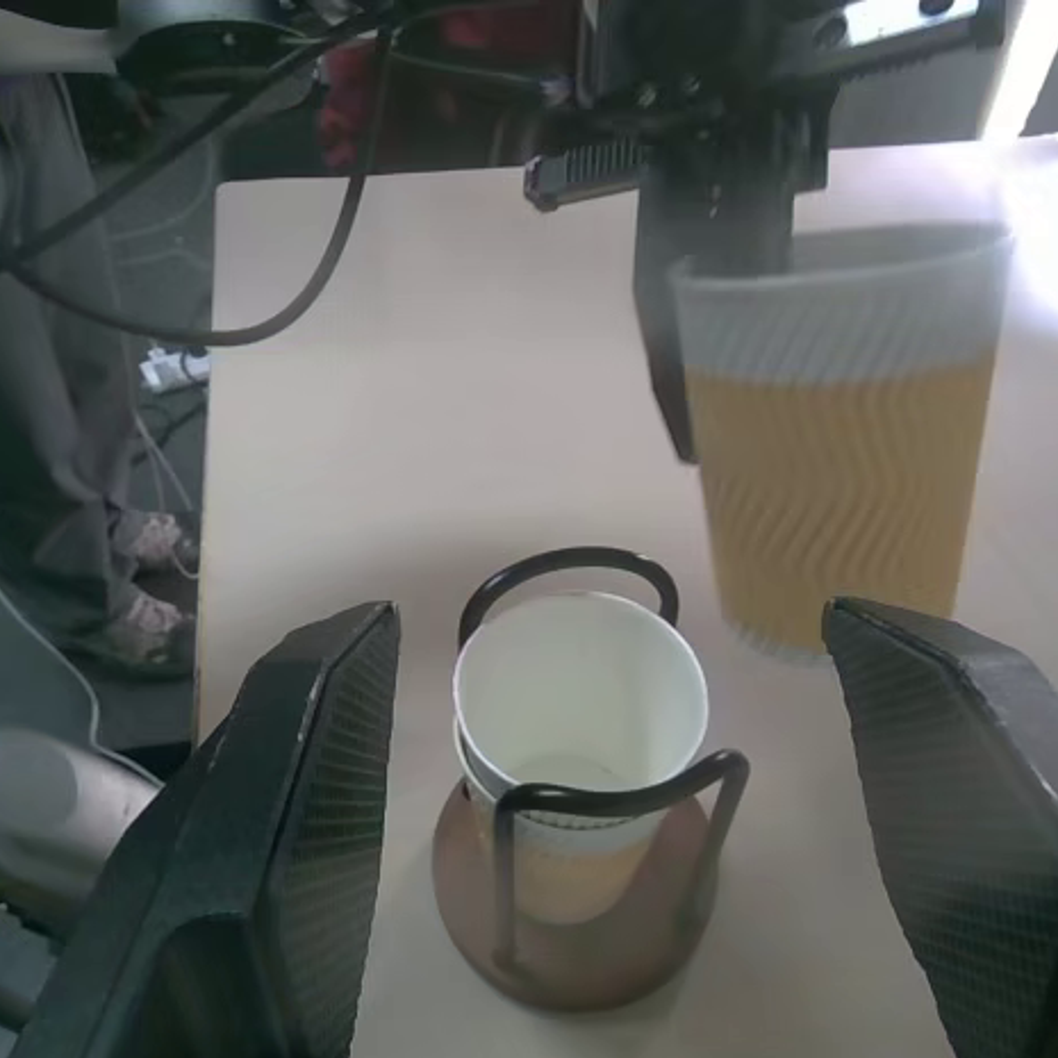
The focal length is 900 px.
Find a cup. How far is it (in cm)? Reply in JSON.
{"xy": [840, 376], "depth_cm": 17.8}
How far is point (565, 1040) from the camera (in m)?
0.284
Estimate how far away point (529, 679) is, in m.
0.289
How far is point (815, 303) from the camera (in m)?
0.171
